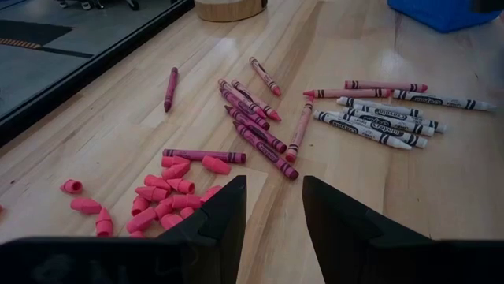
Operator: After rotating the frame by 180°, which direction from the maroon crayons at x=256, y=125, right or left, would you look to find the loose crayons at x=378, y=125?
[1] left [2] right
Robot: [1]
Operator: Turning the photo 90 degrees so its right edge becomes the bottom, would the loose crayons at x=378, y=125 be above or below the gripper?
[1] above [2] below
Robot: [2]
